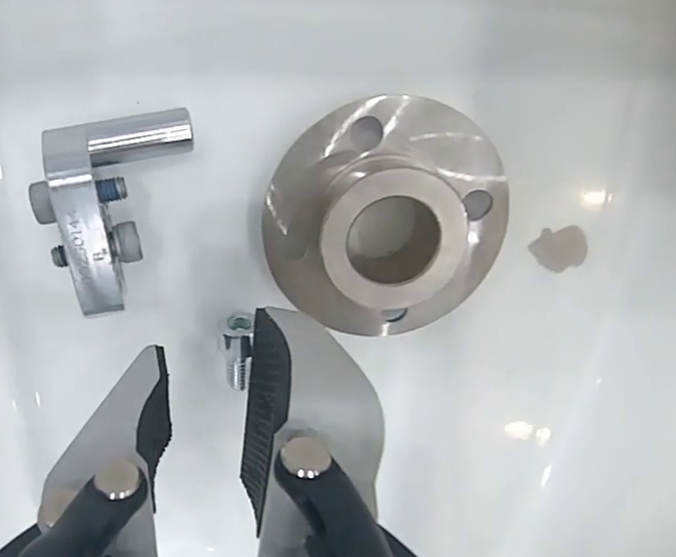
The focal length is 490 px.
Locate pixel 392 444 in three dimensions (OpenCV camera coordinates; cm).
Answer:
(1.7, 5.5, 16.4)

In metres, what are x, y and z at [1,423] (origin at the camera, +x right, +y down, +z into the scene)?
(-0.118, 0.052, 0.151)

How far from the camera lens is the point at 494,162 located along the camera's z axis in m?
0.13

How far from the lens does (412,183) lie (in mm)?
112

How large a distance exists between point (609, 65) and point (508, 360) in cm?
7.9

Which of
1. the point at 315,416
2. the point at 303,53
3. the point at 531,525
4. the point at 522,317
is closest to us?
the point at 315,416

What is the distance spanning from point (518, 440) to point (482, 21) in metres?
0.12

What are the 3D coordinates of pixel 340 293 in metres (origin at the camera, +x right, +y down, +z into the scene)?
(0.000, 0.005, 0.127)

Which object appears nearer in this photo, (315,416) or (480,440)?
(315,416)

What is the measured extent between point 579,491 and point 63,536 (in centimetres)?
16.5

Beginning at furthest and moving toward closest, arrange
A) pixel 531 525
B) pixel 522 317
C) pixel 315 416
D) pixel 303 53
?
pixel 531 525
pixel 522 317
pixel 303 53
pixel 315 416

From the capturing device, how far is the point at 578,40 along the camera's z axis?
126 millimetres

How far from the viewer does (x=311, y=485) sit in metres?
0.08

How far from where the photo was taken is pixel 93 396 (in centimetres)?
15.0

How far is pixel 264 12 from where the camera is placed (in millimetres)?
117

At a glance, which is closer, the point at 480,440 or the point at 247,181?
the point at 247,181

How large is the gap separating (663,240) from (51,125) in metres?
0.16

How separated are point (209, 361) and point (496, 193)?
0.09 metres

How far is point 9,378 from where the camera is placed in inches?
5.71

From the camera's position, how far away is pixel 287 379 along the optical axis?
0.331ft

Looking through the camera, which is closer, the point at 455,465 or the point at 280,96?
the point at 280,96

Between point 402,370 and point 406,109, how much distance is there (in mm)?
74

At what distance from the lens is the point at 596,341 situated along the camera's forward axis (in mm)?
153
